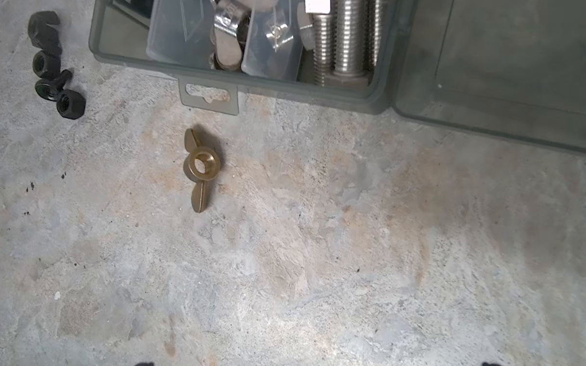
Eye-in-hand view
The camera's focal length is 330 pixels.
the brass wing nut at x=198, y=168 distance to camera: 24.8 cm
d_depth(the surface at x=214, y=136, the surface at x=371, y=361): 5.7 cm
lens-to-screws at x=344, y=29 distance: 16.4 cm
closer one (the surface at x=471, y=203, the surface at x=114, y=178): the surface at x=471, y=203
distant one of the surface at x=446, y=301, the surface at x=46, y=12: the surface at x=46, y=12
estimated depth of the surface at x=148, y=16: 25.5 cm
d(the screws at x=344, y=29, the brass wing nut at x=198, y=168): 14.2 cm
